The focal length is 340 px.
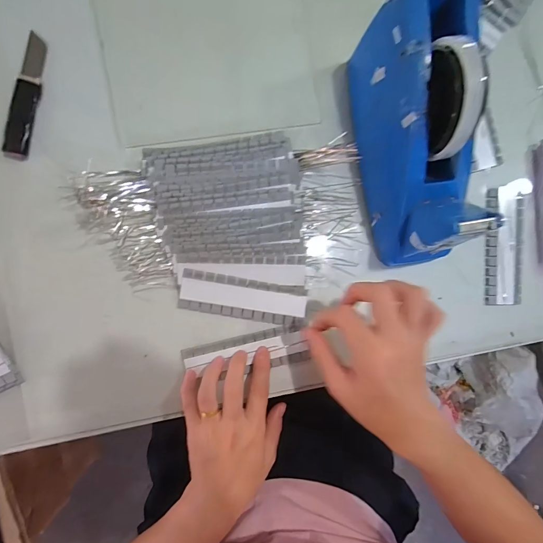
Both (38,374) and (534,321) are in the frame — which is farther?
(534,321)

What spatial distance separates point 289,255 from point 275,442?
0.191 meters

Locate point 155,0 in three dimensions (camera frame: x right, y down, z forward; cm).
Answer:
(-11.2, -25.6, 36.5)

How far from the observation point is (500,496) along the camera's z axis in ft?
0.964

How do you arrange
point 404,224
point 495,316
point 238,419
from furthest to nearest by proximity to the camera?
point 495,316, point 404,224, point 238,419

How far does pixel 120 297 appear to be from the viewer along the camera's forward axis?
33.4 cm

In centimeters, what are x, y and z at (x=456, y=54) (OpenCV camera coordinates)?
(13.1, -15.1, 27.1)

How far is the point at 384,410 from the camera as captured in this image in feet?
0.855

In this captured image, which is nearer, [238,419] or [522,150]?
[238,419]

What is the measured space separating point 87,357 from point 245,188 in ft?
0.731

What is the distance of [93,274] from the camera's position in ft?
1.095

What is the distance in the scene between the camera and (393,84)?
0.312 m

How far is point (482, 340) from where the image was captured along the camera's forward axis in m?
0.377

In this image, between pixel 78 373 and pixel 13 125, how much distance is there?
23.9cm

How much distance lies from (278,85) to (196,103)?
0.085 m

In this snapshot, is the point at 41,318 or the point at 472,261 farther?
the point at 472,261

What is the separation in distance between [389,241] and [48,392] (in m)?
0.362

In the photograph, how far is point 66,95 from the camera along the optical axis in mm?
343

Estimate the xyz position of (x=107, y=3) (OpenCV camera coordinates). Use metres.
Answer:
(-0.157, -0.251, 0.361)

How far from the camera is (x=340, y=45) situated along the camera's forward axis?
0.384 metres

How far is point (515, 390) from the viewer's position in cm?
79.8

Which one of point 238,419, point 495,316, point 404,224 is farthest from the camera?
point 495,316

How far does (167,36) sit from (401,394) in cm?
39.4
